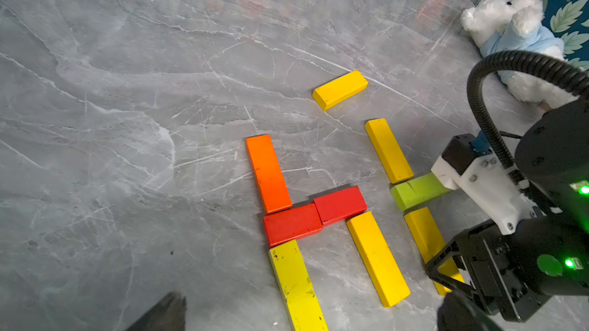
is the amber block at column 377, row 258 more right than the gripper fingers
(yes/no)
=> Yes.
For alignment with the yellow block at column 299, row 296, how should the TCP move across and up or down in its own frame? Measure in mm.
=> 18 millimeters to the left, then 136 millimeters down.
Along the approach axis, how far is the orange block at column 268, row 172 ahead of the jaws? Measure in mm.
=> About 196 millimeters.
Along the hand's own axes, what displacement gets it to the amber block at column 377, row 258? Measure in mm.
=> 64 millimeters to the right, then 136 millimeters down, then 146 millimeters forward.
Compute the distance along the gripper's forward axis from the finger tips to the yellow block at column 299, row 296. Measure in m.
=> About 0.104 meters.
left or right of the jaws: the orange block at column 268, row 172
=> Left.
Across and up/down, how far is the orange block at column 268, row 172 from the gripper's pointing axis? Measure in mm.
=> 57 millimeters to the left, then 64 millimeters down.
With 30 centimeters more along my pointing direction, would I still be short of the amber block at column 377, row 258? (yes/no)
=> No.
